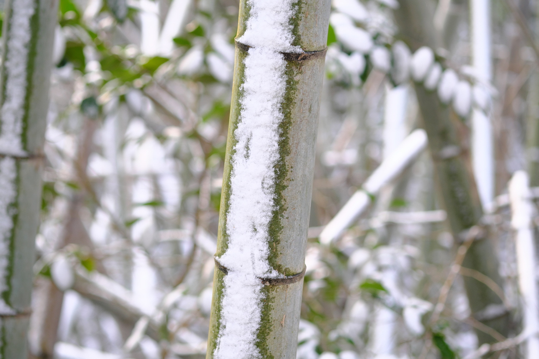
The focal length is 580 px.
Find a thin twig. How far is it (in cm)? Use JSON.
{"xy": [454, 272], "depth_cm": 150.4}
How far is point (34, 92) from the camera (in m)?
1.110
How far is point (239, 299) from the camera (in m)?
0.872
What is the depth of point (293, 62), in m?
0.830
